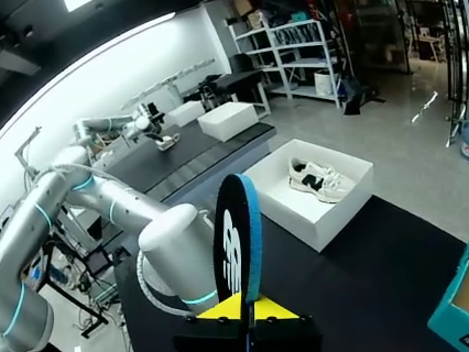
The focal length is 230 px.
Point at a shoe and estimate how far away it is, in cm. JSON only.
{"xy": [309, 177], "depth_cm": 82.1}
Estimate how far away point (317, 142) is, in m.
2.61
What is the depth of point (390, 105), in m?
2.75
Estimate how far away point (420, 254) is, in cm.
52.7
